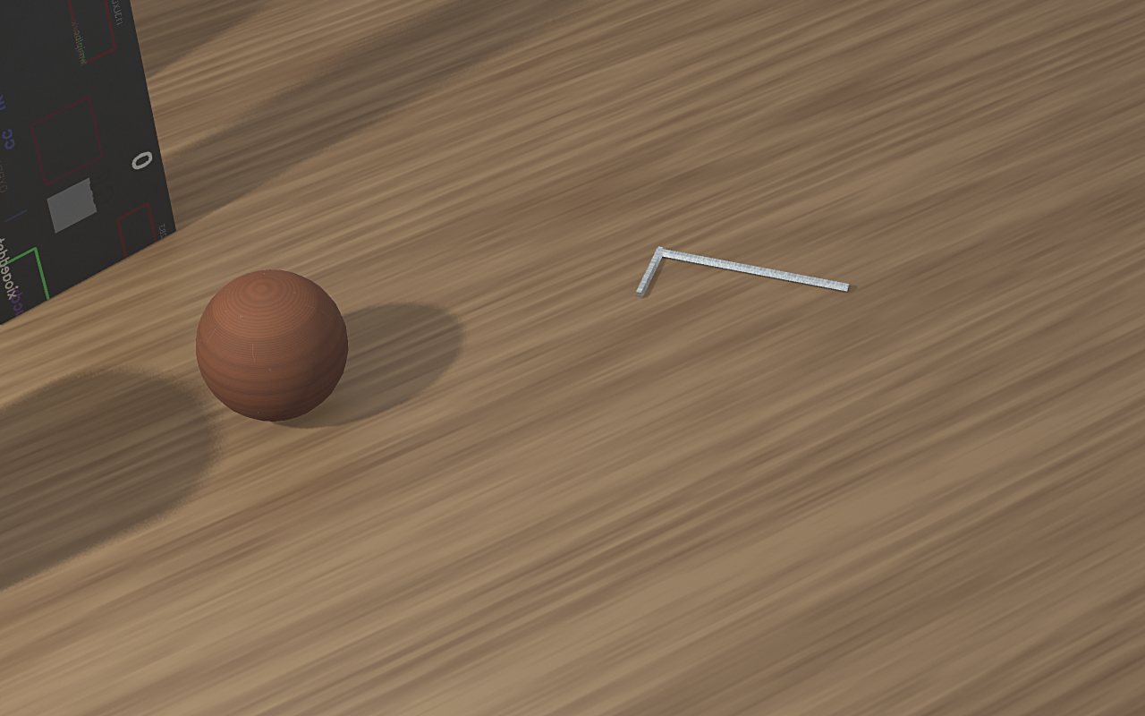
I'd like the distance from the camera to the hex key at (735,268). I need it in millimetres.
About 913mm.
Depth estimate for the spot at pixel (234,338), please. I need it in millimetres.
About 823mm.
What depth would a depth sensor at the camera report for the ball at (271,345)? I need it in millimetres.
About 821mm.
Depth of the spot at pixel (292,216) from the viewer? I need it in millimetres.
About 952mm.
So how far is the spot at pixel (951,309) from the ball at (271,345)? I need it in millimetres.
About 269mm.
Depth to the spot at pixel (400,454), please. I need it in millimetres.
About 845mm.
